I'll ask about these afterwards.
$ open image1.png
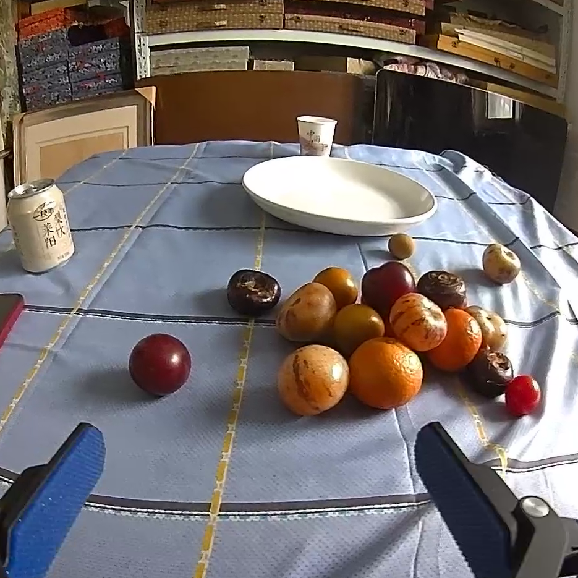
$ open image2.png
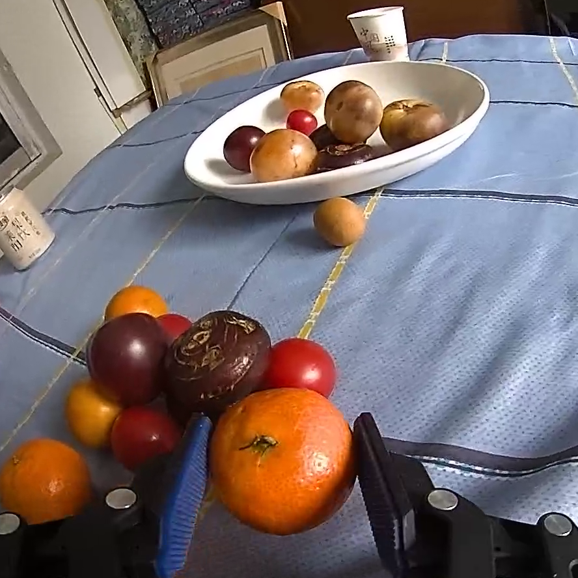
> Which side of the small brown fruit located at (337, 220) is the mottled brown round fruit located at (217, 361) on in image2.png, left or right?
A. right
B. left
B
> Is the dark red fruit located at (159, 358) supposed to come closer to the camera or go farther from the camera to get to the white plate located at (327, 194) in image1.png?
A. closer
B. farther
B
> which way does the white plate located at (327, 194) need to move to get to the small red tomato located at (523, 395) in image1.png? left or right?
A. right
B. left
A
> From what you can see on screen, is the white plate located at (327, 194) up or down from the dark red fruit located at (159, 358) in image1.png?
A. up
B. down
A
